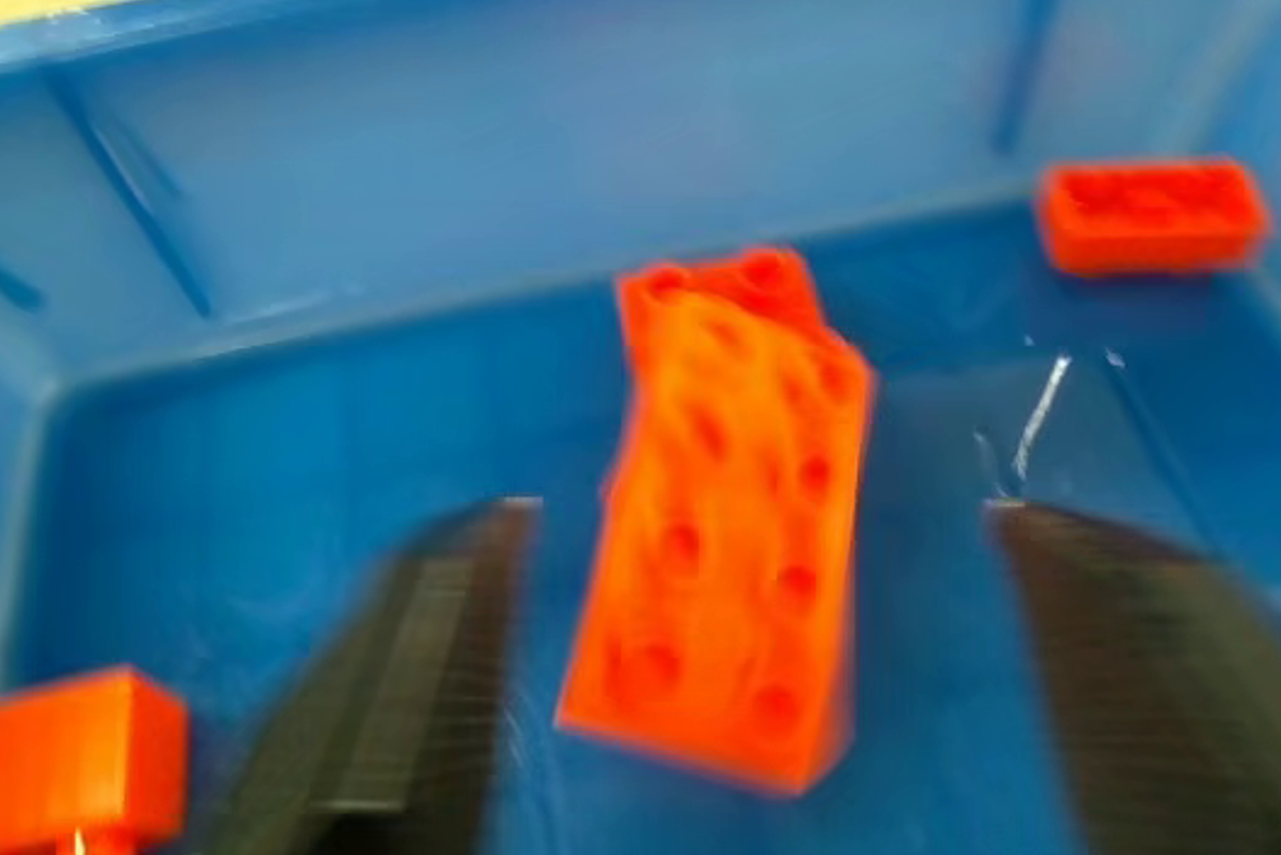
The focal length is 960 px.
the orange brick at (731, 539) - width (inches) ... 1.4
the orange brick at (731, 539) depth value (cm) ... 13.3
